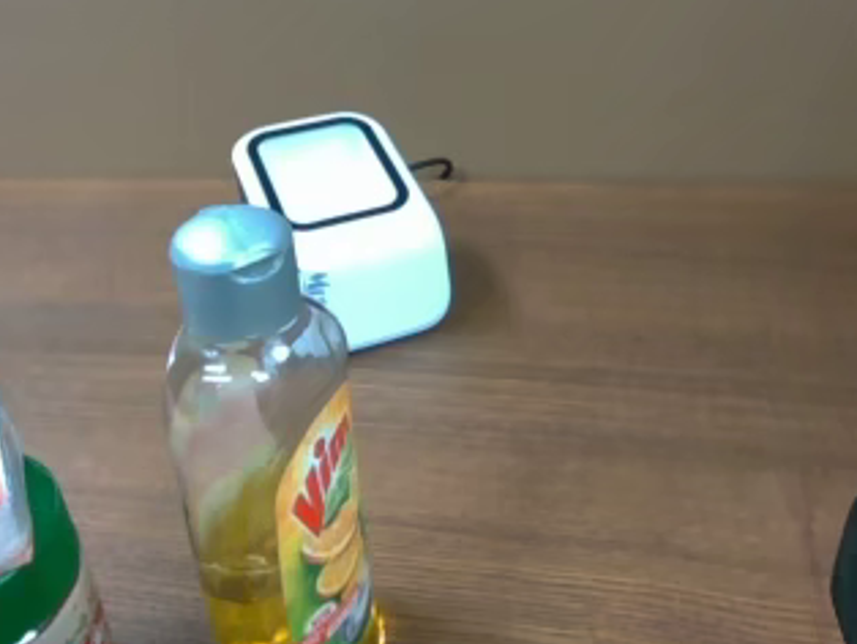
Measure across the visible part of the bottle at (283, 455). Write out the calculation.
Physical size: about 4.8 cm
Endpoints: (178, 469), (354, 446)
Size in the image = sqrt((354 - 178)^2 + (469 - 446)^2) = 177 px
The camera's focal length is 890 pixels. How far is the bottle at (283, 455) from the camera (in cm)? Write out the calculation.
Distance from the camera = focal length * physical size / size in the image = 890 * 4.8 / 177 = 24.1 cm
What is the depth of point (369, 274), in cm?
44.6
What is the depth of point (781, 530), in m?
0.331
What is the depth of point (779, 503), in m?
0.342
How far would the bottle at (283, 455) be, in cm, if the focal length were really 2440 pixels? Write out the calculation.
Distance from the camera = focal length * physical size / size in the image = 2440 * 4.8 / 177 = 66.2 cm
